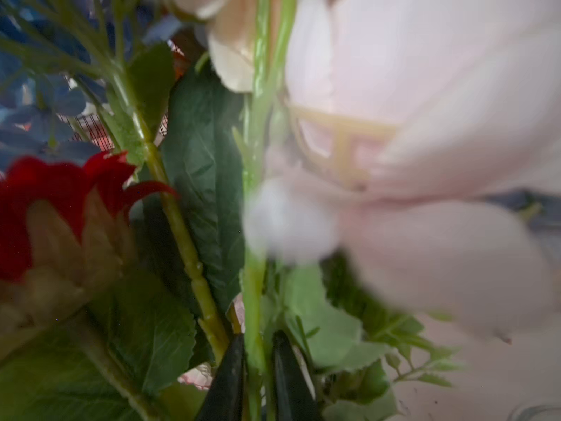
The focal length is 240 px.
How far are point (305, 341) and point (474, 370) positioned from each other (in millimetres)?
385

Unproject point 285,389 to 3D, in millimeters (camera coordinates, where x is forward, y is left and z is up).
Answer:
(64, -1, -45)

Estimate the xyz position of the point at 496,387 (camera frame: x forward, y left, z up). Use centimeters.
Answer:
(31.8, -26.3, -20.3)

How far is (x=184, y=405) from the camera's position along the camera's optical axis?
104mm

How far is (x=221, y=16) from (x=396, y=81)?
44 millimetres

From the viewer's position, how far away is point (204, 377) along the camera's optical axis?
113mm

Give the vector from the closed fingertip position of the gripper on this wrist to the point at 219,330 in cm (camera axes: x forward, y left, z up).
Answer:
(1.0, 1.8, 0.0)

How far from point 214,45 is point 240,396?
3.60 inches

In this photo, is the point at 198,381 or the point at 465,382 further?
the point at 465,382

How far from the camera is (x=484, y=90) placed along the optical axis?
4.4cm

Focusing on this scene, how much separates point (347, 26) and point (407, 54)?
12 millimetres

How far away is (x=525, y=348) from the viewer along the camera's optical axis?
0.352m

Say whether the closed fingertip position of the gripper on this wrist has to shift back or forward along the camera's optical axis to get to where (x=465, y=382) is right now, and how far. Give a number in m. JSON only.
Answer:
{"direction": "forward", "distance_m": 0.233}

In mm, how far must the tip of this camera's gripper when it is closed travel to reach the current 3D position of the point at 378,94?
90

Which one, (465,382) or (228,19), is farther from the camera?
(465,382)

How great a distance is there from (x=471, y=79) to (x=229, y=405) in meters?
0.083

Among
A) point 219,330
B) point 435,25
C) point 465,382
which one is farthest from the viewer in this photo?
point 465,382

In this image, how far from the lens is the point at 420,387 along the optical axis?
0.329 m

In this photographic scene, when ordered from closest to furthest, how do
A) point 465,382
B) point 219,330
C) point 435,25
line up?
point 435,25 < point 219,330 < point 465,382

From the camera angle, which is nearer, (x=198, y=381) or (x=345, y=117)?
(x=345, y=117)

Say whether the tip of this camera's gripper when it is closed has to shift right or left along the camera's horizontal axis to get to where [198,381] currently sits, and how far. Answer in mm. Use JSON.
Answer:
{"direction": "left", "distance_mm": 30}

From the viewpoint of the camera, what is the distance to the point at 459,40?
0.043 meters

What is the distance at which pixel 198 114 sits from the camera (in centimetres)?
8.4

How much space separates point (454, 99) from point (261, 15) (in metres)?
0.043

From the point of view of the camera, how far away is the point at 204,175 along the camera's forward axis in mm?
88

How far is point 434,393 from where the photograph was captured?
0.322m

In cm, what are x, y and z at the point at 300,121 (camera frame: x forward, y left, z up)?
(5.6, -0.4, 1.9)
